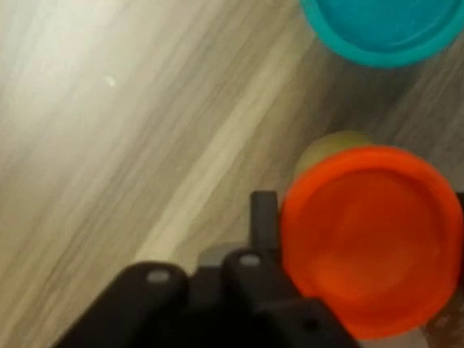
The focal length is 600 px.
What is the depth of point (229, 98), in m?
0.23
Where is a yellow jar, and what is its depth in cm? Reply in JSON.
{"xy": [371, 248], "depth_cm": 15.6}
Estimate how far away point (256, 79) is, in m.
0.23
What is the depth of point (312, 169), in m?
0.15
